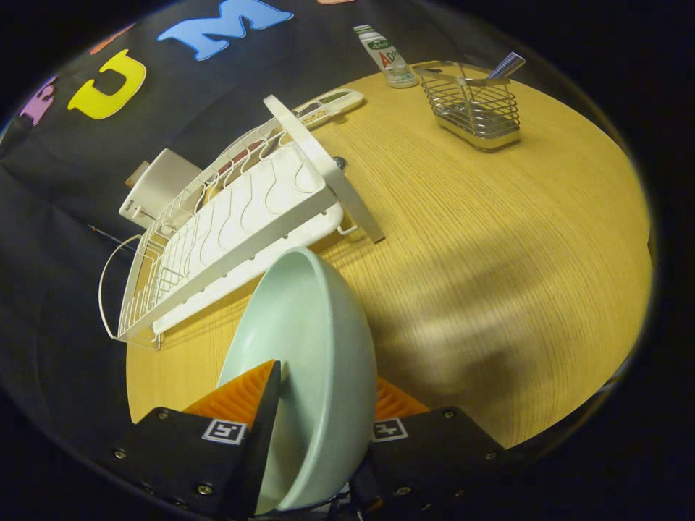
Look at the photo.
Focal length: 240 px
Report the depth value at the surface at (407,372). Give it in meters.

Around 0.132 meters

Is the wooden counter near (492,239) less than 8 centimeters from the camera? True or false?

False

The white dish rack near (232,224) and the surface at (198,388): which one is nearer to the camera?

The surface at (198,388)

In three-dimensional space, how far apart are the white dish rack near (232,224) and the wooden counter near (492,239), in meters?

Around 0.326 meters

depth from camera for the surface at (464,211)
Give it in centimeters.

Around 17.6 centimeters

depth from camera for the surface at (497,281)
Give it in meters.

Around 0.137 meters

